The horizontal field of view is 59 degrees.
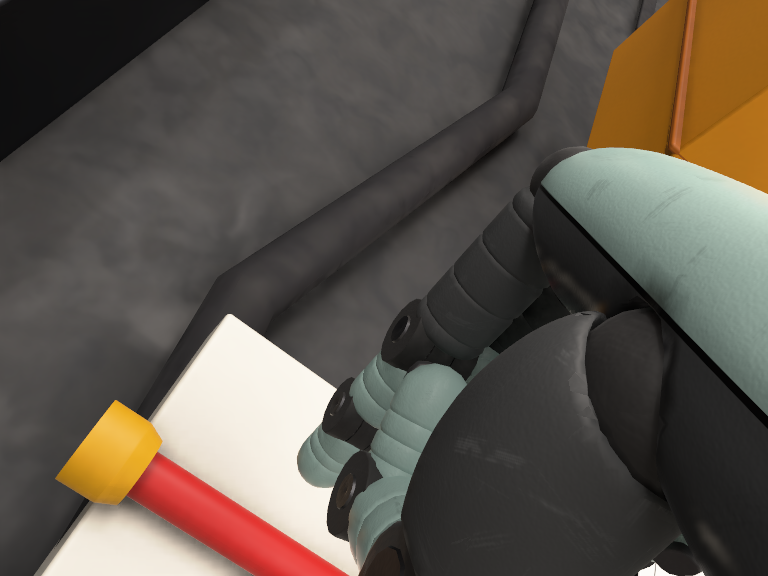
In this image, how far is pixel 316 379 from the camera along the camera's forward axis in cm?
30.6

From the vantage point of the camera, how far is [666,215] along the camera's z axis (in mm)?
84

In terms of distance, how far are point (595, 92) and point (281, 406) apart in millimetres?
600

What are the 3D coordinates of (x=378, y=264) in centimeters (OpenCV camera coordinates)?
(-0.4, -1.6, 46.2)

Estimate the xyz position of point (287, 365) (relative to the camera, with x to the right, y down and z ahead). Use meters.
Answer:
(-0.042, 0.034, 0.301)

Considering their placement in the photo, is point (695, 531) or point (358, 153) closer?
point (695, 531)

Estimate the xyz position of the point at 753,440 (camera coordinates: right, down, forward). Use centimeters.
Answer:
(3.1, 1.3, 5.7)

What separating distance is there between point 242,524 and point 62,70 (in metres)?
0.244

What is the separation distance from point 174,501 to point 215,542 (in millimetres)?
21

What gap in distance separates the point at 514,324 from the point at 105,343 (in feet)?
0.825

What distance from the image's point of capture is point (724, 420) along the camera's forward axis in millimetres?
60

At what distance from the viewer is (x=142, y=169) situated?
0.397 metres

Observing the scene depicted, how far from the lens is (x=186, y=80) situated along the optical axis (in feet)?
1.463

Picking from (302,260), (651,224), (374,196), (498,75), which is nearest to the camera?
(651,224)

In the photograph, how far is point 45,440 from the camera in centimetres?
30.6

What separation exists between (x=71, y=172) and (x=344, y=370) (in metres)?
0.188

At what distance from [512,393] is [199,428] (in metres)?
0.211

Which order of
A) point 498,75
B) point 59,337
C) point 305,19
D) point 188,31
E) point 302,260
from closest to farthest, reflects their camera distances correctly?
point 59,337
point 302,260
point 188,31
point 305,19
point 498,75

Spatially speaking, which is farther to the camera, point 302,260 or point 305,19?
point 305,19

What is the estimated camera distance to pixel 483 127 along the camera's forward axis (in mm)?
531

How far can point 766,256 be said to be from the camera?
2.71 inches

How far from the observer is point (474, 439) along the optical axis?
0.268ft

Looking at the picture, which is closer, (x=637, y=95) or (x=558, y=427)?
(x=558, y=427)
